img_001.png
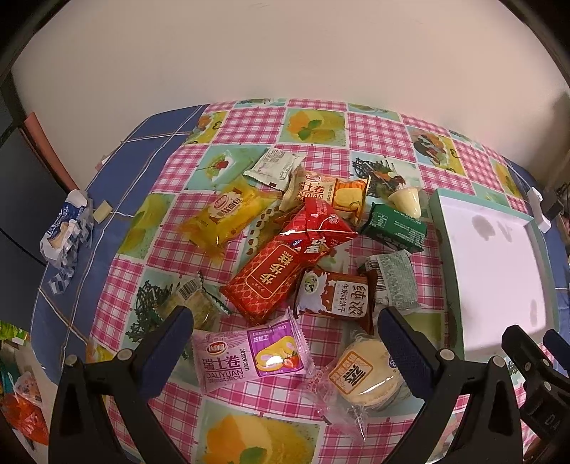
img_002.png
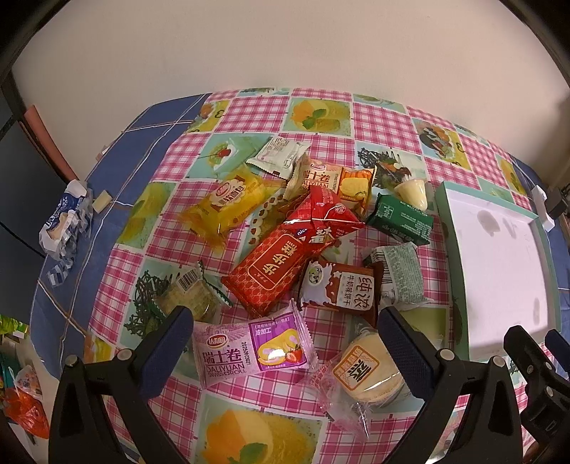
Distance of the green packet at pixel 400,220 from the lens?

21.0 centimetres.

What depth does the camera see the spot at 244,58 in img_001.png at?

34.1 centimetres.

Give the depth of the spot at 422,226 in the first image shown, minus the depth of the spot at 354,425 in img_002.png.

7.3 centimetres.

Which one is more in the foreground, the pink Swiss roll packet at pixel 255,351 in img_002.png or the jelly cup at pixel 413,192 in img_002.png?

The pink Swiss roll packet.

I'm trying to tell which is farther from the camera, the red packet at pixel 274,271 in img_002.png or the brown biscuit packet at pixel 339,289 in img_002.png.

The red packet.

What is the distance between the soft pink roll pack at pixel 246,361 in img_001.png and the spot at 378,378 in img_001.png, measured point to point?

10.2 centimetres.

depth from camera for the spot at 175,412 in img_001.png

15.7 centimetres.

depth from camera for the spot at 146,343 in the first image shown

6.8 centimetres.

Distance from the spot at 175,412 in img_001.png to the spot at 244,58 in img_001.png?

60.7 centimetres.

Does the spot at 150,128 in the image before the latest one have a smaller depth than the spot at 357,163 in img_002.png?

No.

